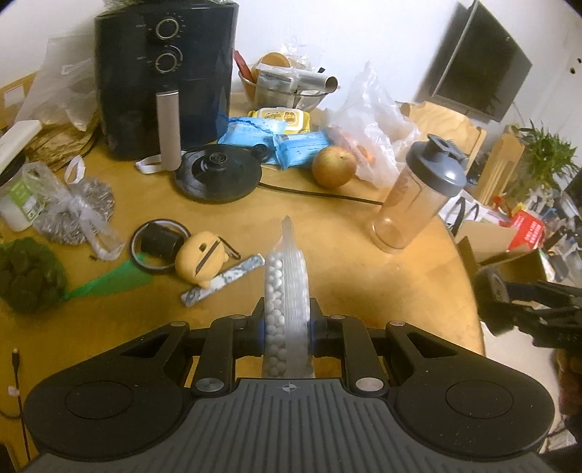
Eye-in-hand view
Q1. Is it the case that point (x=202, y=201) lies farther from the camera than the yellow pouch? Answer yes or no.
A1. Yes

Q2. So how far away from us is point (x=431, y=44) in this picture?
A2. 80.4 cm

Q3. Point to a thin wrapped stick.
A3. (x=224, y=280)

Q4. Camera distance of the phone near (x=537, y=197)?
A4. I can't spot any phone.

